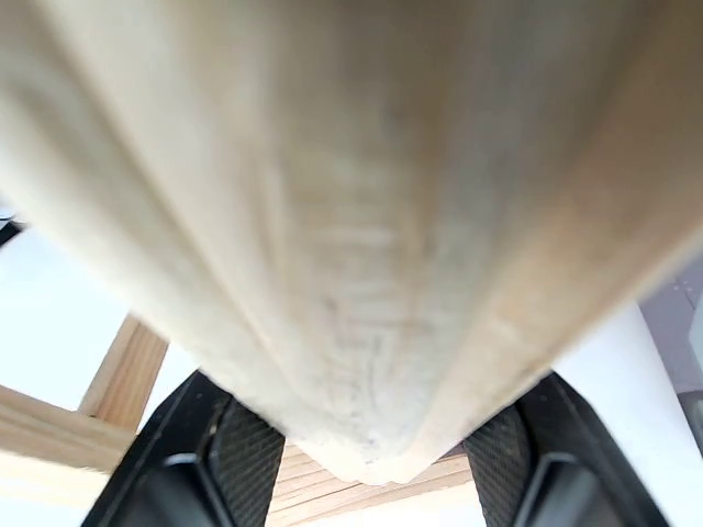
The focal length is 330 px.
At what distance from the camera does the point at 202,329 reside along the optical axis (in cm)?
5.4

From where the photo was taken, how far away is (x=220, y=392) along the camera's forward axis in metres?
0.063

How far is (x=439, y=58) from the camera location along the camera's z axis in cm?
3.2

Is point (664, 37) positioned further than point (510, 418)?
No

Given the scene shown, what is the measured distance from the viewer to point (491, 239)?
1.65 inches

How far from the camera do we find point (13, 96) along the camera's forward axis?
35mm

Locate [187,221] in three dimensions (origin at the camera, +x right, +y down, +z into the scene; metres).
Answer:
(-0.022, -0.008, 0.042)

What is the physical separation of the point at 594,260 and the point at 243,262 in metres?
0.047

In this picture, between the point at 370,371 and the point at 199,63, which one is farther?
the point at 370,371

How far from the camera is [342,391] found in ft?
0.206

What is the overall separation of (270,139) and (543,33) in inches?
1.12

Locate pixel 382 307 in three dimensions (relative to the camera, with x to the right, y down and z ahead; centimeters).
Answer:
(0.3, 0.3, 4.9)

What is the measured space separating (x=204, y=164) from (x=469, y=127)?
29 millimetres

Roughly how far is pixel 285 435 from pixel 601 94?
0.262 ft

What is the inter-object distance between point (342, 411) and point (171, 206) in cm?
4.7

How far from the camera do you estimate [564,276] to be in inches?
1.79

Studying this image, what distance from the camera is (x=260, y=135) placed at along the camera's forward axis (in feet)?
0.118

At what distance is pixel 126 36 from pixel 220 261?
25mm

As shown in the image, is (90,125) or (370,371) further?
(370,371)

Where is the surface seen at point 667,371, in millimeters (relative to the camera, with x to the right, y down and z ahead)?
(258, 73, 278)

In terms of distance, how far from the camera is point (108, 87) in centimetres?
3.4
